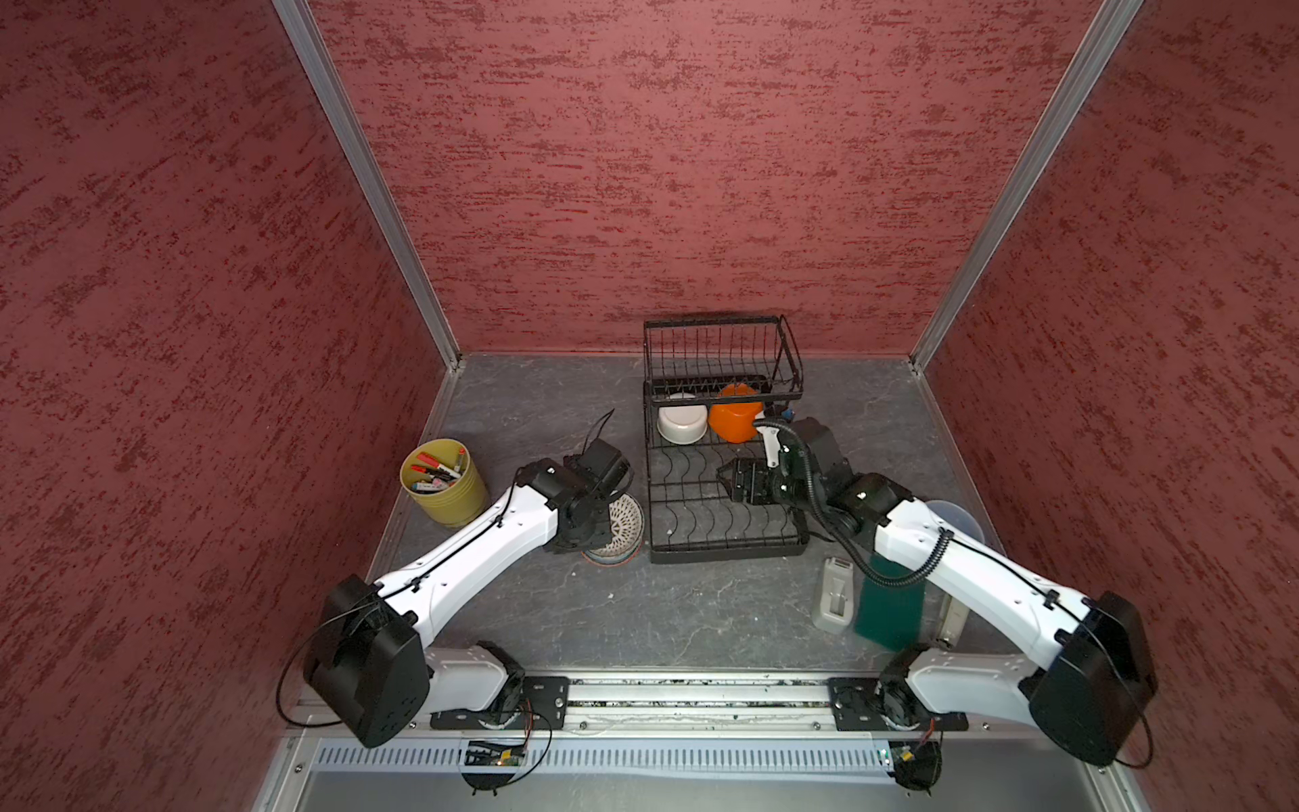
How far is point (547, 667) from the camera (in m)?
0.793
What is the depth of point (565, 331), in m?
1.213
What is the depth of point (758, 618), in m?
0.839
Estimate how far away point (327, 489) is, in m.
0.824
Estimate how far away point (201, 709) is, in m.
0.595
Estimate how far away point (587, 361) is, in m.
1.233
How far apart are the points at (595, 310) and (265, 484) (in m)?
0.705
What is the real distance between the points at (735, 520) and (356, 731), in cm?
65.4
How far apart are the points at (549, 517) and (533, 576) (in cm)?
40.8
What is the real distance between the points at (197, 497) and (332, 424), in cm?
25.4
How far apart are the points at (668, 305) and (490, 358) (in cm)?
47.1
